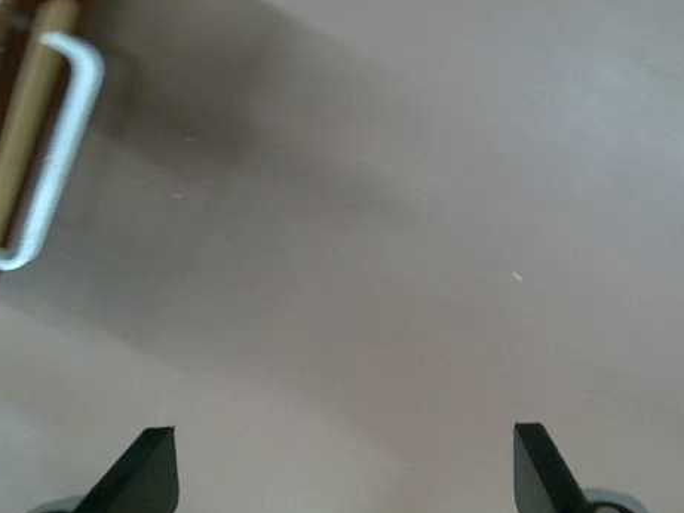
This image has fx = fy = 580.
> Say someone nudges the handle straight away from the middle of the picture. Would it slide left or right?
left
> To push the handle off the farther of the photo's left and right edges, which side of it do I poke, left or right?
left
